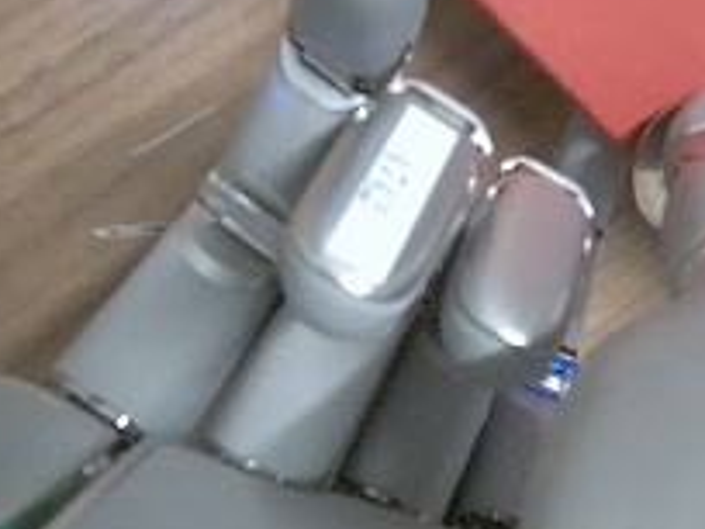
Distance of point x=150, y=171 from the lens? approximately 16 cm
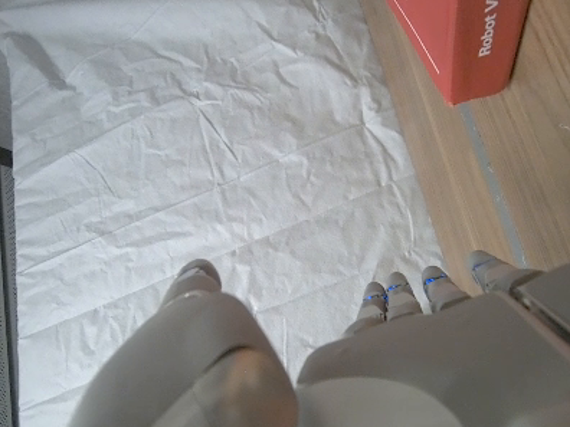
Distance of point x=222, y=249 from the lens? approximately 60 cm
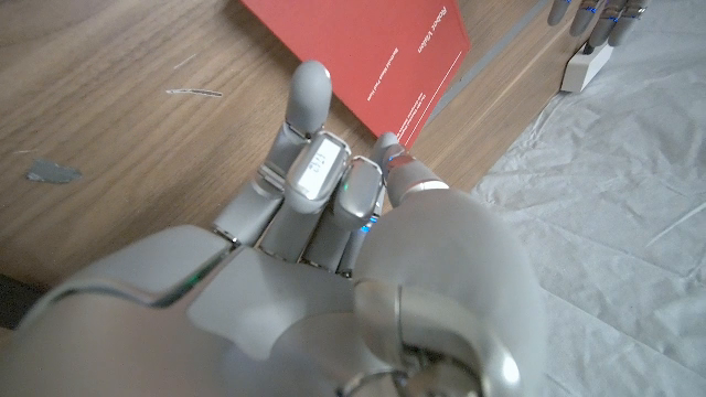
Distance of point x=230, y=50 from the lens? approximately 20 cm
